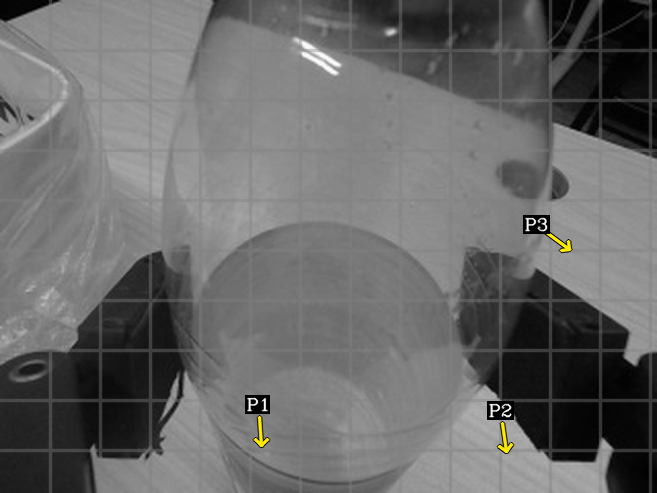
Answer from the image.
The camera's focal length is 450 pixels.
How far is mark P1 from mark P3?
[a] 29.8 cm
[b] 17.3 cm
[a] 29.8 cm
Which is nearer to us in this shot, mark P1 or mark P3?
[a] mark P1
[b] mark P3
[a] mark P1
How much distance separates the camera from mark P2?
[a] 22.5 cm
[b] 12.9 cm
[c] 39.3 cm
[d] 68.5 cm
[a] 22.5 cm
